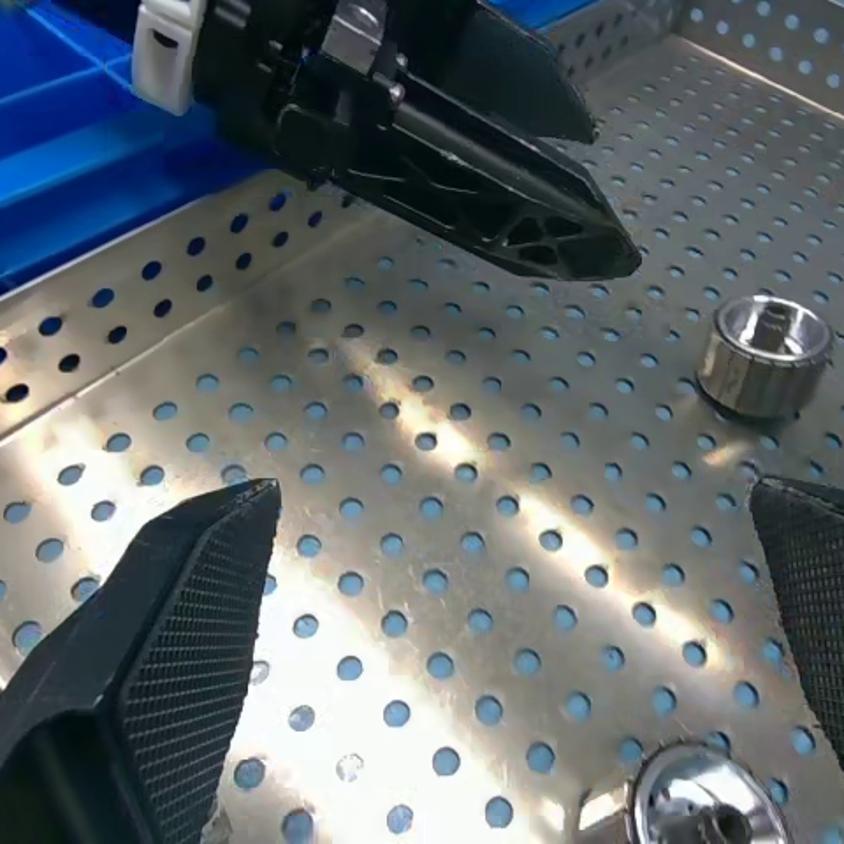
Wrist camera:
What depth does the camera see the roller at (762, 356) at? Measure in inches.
~8.2 in
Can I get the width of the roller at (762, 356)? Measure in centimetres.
~3.5 cm
